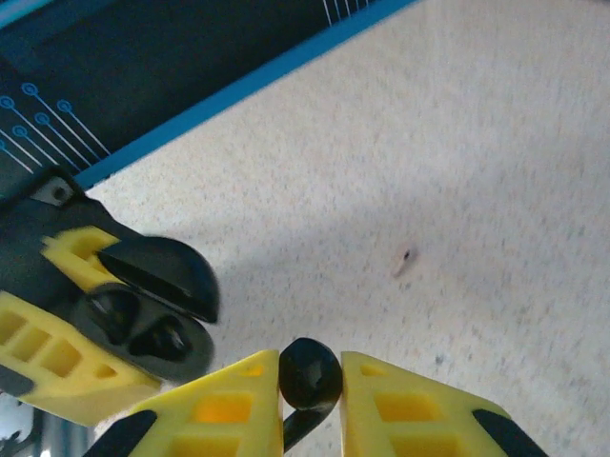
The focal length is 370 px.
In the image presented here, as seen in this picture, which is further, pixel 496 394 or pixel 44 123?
pixel 44 123

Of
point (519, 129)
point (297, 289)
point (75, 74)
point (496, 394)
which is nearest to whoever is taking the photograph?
point (496, 394)

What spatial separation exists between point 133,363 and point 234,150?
1.336 ft

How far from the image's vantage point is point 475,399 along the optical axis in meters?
0.066

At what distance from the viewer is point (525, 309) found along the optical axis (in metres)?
0.273

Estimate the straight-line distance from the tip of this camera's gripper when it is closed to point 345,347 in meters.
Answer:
0.215

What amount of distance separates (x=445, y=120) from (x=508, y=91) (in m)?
0.075

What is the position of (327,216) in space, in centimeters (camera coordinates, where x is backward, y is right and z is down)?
(-38.2, 2.1, -1.6)

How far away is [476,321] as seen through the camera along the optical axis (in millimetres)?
278

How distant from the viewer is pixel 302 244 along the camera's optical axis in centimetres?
37.1

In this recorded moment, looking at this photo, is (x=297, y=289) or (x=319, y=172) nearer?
(x=297, y=289)

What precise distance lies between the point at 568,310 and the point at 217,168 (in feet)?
1.317

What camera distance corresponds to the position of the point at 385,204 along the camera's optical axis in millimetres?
369

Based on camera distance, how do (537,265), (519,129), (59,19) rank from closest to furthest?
(537,265), (519,129), (59,19)

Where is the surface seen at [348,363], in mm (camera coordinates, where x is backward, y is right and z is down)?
(-82, 9, 29)

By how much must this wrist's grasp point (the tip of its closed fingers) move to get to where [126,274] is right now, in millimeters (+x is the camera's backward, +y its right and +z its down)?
(-30, -61, -21)

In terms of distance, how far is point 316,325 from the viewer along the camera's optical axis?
1.039 ft

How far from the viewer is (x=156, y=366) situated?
119 mm

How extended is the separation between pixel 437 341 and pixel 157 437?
258 millimetres

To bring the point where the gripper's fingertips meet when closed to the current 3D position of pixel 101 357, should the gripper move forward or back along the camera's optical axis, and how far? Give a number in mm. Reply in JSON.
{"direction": "forward", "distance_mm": 30}

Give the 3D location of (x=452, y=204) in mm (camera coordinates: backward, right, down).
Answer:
(-345, 135, -26)

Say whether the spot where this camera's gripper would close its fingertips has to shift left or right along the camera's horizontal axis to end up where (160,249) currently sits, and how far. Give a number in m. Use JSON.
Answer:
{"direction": "left", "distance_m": 0.048}

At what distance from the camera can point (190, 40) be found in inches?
22.04

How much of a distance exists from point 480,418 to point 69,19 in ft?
2.052

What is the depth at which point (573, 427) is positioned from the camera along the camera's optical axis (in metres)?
0.226

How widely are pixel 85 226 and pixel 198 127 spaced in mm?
445

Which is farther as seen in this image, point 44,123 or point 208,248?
point 44,123
